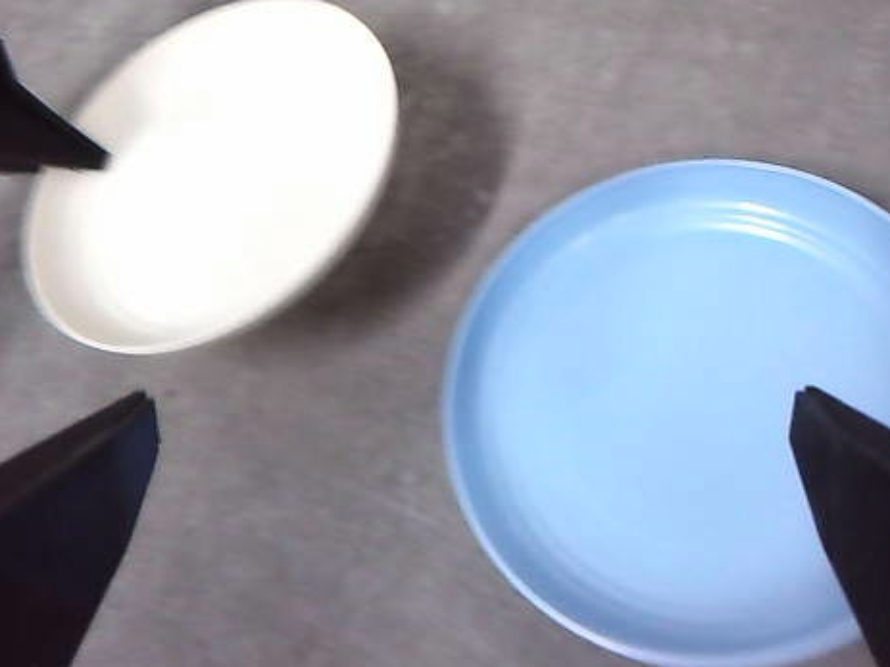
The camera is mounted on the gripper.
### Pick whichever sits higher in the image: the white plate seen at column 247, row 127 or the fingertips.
The white plate seen at column 247, row 127

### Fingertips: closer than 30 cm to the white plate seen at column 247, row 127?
No

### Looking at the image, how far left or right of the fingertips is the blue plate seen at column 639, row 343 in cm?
Right by 6.9 cm

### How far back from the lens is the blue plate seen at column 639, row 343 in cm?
About 36.3 cm

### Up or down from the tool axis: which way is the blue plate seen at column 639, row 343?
Down

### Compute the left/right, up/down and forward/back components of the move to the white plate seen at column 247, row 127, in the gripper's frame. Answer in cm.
Left by 12.4 cm, down by 5.7 cm, forward by 35.5 cm

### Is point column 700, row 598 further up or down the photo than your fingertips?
Down

